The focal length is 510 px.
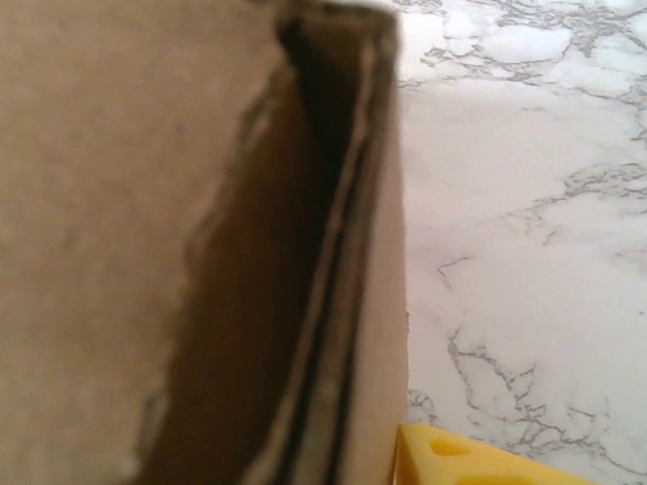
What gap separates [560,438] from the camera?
0.158 m

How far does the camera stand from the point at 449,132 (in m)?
0.215

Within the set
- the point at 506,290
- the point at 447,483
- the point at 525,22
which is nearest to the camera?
the point at 447,483

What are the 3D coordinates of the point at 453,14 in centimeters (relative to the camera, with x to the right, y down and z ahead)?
(6.3, -11.1, 24.5)

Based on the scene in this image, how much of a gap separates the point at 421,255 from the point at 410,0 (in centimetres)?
14.0

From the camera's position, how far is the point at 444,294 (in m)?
0.185

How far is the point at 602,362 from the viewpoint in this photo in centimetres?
16.6

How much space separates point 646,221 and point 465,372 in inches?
3.55

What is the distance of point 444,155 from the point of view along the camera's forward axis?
21.1 centimetres

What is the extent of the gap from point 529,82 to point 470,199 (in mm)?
65

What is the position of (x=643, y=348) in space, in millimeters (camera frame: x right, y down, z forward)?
(108, 36, 166)

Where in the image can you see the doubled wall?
(367, 273)

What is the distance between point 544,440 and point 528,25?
18.4 centimetres

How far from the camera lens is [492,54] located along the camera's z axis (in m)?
0.231

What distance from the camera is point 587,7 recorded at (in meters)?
0.235

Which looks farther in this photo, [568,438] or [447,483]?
[568,438]

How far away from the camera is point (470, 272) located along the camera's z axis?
0.187 meters

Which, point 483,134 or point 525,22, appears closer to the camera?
point 483,134
